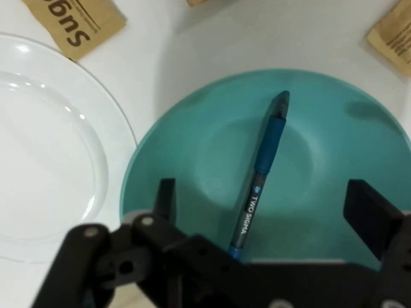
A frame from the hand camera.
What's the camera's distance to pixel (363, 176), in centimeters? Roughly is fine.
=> 21 centimeters.
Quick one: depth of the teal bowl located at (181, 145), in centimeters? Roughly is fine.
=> 20 centimeters.
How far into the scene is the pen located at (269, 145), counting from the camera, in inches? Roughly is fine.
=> 8 inches.
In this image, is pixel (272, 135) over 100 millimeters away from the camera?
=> Yes.
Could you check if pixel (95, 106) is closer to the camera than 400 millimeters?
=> Yes.
